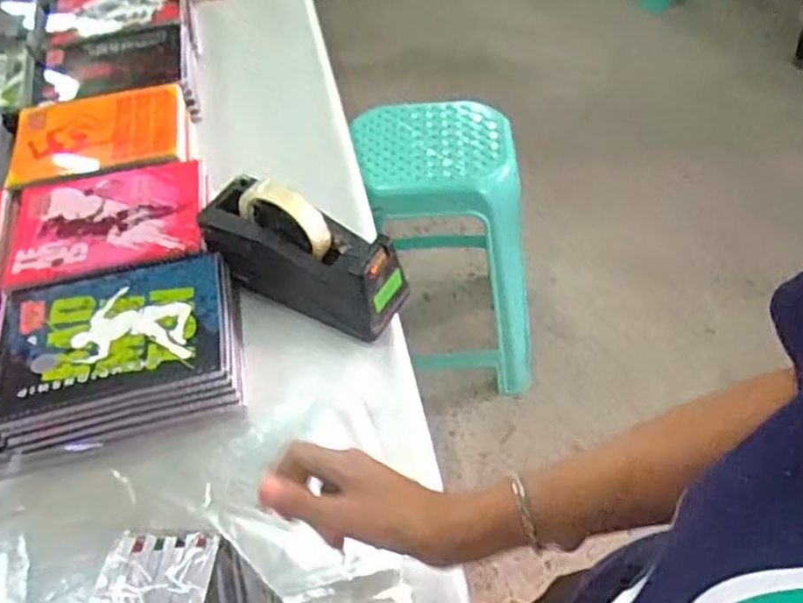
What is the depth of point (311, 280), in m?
0.640
